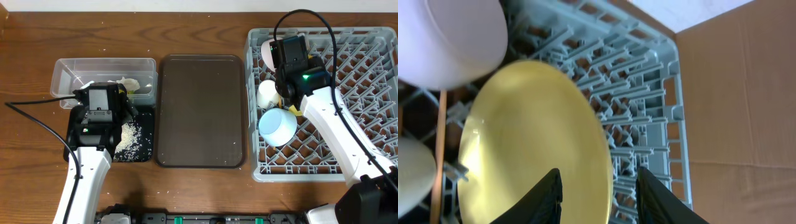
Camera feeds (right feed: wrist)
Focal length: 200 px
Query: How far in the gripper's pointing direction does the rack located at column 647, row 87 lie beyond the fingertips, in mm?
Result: 304 millimetres
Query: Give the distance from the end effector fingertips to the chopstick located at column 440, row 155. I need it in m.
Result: 0.190 metres
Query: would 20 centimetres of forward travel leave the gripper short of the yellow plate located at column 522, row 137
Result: no
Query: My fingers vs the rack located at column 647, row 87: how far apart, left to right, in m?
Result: 0.098 metres right
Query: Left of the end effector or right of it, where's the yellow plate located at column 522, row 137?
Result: left
